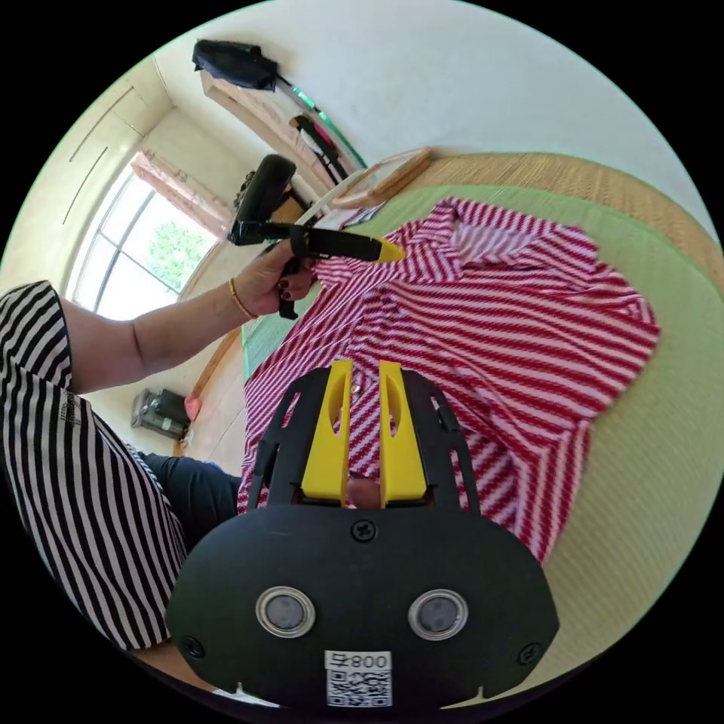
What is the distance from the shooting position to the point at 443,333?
0.184 meters

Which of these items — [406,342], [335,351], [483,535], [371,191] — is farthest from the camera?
[371,191]

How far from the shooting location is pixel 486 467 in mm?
126

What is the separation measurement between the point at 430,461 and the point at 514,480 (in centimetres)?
9.9

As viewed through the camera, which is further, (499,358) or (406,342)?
(406,342)

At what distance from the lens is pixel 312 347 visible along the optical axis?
0.291 m

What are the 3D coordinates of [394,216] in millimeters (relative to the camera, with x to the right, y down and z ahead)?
(58, -303, 352)

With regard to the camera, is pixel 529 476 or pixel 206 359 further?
pixel 206 359

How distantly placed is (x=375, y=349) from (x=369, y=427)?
0.083m

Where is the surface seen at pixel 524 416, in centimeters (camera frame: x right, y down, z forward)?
(11.2, 3.4, 12.1)

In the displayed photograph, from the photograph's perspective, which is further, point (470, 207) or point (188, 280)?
point (188, 280)

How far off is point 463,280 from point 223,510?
43.3cm

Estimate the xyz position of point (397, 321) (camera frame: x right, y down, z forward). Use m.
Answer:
(0.035, -0.051, 0.222)

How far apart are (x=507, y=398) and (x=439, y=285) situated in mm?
139

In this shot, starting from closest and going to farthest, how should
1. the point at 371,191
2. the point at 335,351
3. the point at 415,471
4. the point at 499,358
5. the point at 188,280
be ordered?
the point at 415,471 < the point at 499,358 < the point at 335,351 < the point at 371,191 < the point at 188,280

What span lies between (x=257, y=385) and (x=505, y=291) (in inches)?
14.86

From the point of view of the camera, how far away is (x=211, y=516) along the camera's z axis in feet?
0.683

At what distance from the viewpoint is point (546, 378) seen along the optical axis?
0.120 meters

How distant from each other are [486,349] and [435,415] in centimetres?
10.7

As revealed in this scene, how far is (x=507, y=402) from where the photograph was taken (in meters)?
0.132

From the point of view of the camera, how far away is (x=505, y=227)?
183mm

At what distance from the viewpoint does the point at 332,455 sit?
6.9 centimetres

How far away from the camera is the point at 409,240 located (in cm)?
27.7
